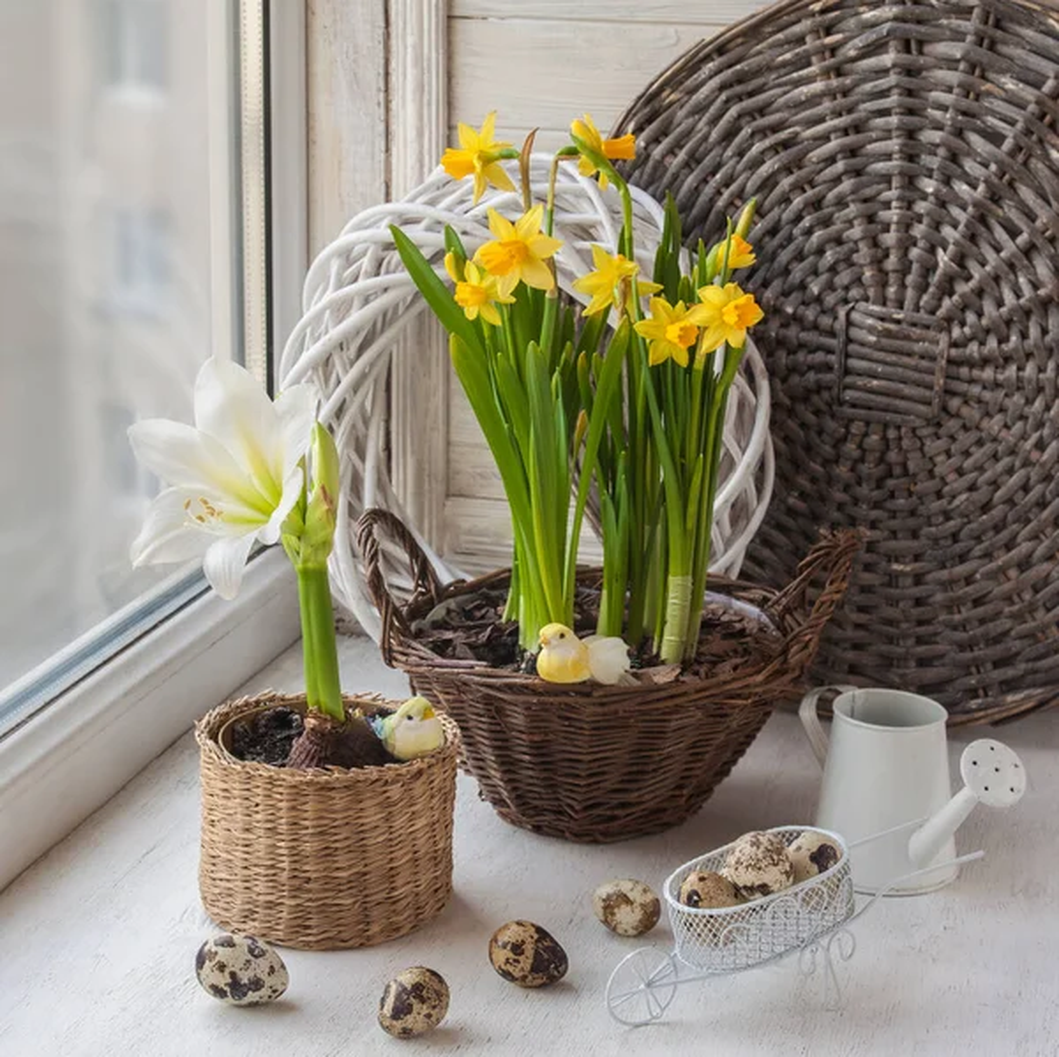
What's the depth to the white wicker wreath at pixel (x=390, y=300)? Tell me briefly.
The depth of the white wicker wreath at pixel (x=390, y=300) is 1.157m.
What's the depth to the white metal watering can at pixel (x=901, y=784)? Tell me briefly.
The depth of the white metal watering can at pixel (x=901, y=784) is 1.010m.
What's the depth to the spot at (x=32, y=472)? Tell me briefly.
The depth of the spot at (x=32, y=472) is 1.089m.
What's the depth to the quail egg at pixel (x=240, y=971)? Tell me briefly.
The depth of the quail egg at pixel (x=240, y=971) is 0.914m.
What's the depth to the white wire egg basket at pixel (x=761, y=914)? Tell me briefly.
The depth of the white wire egg basket at pixel (x=761, y=914) is 0.911m.
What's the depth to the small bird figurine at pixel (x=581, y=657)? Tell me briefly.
The depth of the small bird figurine at pixel (x=581, y=657) is 0.972m.
